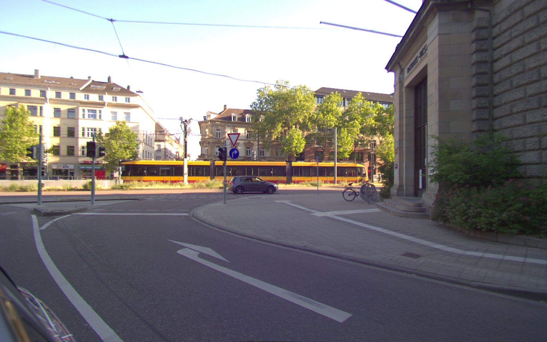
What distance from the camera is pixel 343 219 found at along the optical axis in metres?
9.90

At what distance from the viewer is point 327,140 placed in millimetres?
61815

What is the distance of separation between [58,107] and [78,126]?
4.92 metres

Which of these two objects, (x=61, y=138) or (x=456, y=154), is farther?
(x=61, y=138)

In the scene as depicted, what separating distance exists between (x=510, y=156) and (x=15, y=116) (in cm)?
6120

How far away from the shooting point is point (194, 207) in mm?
14634

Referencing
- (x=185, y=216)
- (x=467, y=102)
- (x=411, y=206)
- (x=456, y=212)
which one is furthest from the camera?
(x=185, y=216)

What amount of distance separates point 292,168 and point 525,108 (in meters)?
34.5

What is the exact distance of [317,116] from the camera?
186 feet

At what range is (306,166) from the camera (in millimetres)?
42226

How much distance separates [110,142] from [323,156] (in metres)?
41.0

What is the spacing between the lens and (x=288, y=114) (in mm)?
52293

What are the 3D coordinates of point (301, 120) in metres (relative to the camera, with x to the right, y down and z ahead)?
(6.35, -9.58, 56.12)

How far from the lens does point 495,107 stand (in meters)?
8.52

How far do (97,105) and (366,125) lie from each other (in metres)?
52.8

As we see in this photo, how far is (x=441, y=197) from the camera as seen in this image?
27.2 ft

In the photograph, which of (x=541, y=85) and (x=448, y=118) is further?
(x=448, y=118)

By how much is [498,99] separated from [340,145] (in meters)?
40.5

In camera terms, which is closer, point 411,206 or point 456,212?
point 456,212

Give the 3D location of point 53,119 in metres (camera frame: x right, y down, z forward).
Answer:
(-39.71, -8.97, 52.20)

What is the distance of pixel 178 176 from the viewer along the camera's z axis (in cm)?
3923

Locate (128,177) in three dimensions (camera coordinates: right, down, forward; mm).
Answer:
(-18826, 972, 38137)

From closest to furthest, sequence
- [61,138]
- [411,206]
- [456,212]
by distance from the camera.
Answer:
[456,212], [411,206], [61,138]
